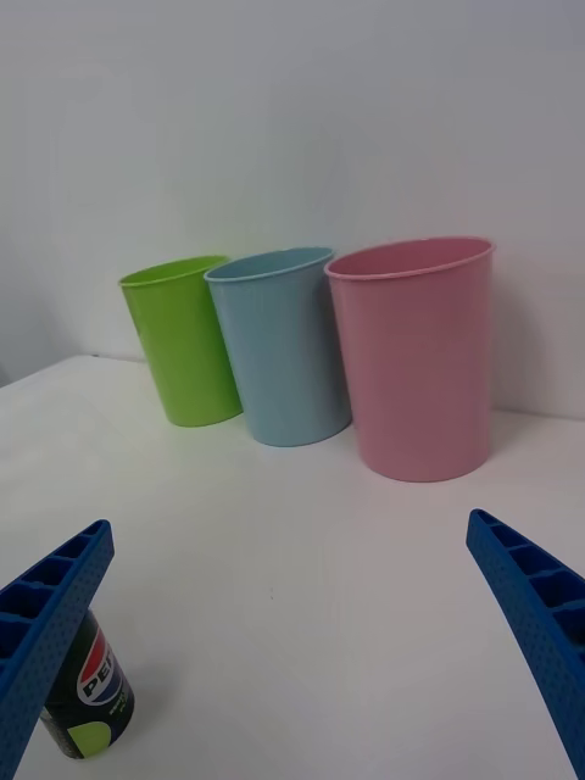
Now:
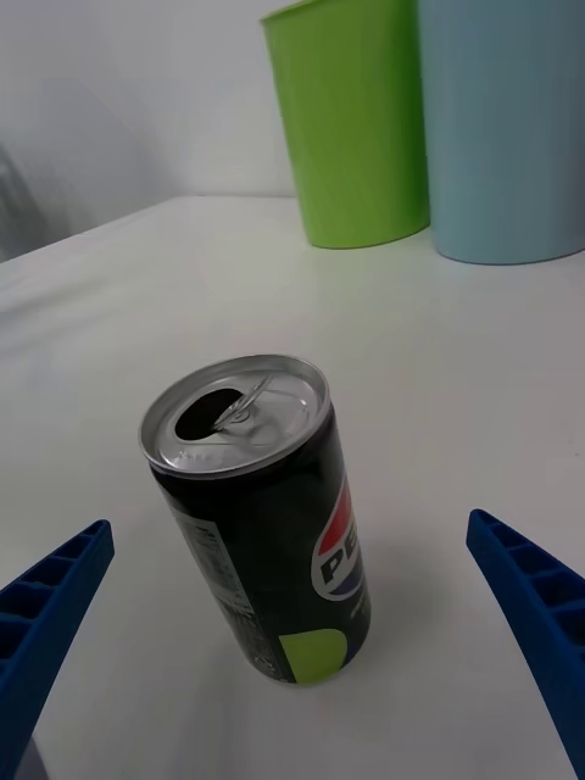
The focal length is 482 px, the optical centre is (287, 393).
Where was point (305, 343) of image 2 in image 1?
[143, 518]
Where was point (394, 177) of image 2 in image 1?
[219, 380]
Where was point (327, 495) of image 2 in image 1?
[81, 654]
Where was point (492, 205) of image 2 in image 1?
[271, 412]
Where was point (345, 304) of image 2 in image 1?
[177, 482]
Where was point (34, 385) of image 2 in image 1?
out of view
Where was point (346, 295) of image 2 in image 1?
[180, 474]
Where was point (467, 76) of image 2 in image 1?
[240, 342]
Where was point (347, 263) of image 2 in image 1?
[189, 442]
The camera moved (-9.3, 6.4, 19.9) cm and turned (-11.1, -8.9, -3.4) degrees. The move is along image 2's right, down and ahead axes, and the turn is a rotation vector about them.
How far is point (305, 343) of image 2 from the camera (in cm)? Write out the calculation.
Match in image 1: (143, 518)
Lens distortion: small
Without the rotation = (143, 518) rotated by (11.1, 8.9, 3.4) degrees = (221, 413)
Parallax in x = 221 − 305 = -84 px
Pixels from centre = 221 − 287 = -66 px
Depth = (focal length × move right − pixels from centre × move ahead) ÷ parallax = (482 × (-9.3) − (-66) × 19.9) ÷ (-84) = (-4482.6 − (-1313.4)) ÷ (-84) = -3169.2 ÷ (-84) = 37.7 cm
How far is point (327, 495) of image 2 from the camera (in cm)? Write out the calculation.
Match in image 1: (81, 654)
Lens distortion: small
Without the rotation = (81, 654) rotated by (11.1, 8.9, 3.4) degrees = (166, 525)
Parallax in x = 166 − 327 = -161 px
Pixels from centre = 166 − 287 = -121 px
Depth = (focal length × move right − pixels from centre × move ahead) ÷ parallax = (482 × (-9.3) − (-121) × 19.9) ÷ (-161) = (-4482.6 − (-2407.9)) ÷ (-161) = -2074.7 ÷ (-161) = 12.9 cm
